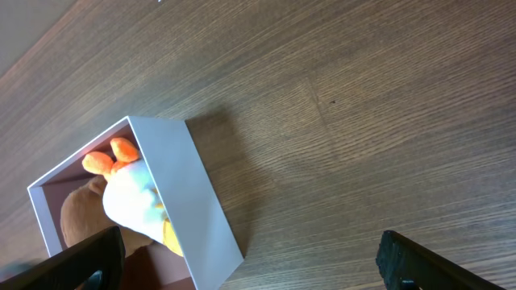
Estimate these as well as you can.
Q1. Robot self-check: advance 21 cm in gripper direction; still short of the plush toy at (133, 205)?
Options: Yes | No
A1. No

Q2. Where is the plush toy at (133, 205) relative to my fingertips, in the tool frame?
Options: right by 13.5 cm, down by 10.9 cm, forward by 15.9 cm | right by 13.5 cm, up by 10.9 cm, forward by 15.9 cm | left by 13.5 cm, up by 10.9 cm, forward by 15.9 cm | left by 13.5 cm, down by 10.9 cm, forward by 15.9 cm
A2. left by 13.5 cm, down by 10.9 cm, forward by 15.9 cm

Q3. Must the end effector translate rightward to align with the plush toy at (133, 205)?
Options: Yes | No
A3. No

